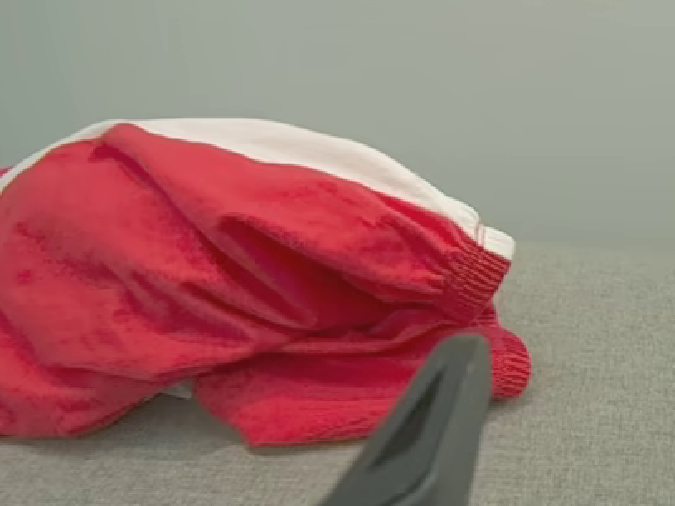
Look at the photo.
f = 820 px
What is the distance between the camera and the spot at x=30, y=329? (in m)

That's 0.334m.

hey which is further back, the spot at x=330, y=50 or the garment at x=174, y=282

I'd go with the spot at x=330, y=50.

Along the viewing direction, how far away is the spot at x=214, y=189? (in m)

I'd estimate 0.306m.

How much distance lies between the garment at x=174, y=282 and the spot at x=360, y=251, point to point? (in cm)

They're about 6.1cm apart.

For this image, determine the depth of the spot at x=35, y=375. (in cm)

Roughly 33.6cm.

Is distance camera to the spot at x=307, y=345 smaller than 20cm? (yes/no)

No

